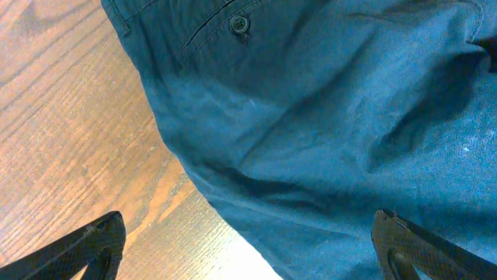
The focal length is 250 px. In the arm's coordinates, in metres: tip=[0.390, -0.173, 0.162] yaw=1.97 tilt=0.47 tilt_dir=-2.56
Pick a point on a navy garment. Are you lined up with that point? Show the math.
Navy garment: pixel (323, 97)
Where the gripper would land: (259, 185)
Error right in the picture ≈ 0.047 m
Error up in the picture ≈ 0.067 m
Picture right, in the arm's axes = (cos(yaw), sin(yaw)) = (cos(1.97), sin(1.97)) = (-0.389, 0.921)
Picture up, in the arm's axes = (-sin(yaw), cos(yaw)) = (-0.921, -0.389)
Move = error right · picture right + error up · picture up = 0.047 · (-0.389, 0.921) + 0.067 · (-0.921, -0.389) = (-0.080, 0.017) m
New position = tip + move = (0.390, -0.173) + (-0.080, 0.017) = (0.310, -0.156) m
Distance to move = √((-0.080)² + 0.017²) = 0.082 m
Lined up (within 0.02 m)? 0.082 ≥ 0.02, so no
